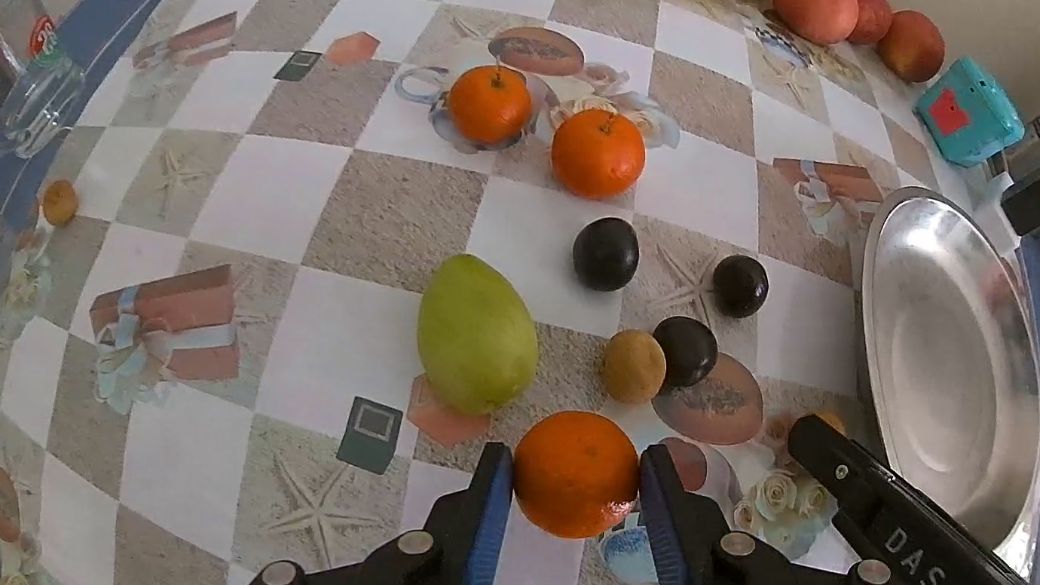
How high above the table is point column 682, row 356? Around 1.5cm.
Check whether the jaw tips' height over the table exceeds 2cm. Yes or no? Yes.
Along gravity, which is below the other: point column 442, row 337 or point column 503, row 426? Point column 503, row 426.
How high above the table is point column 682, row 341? Around 1.6cm.
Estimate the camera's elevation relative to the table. Around 17.1cm.
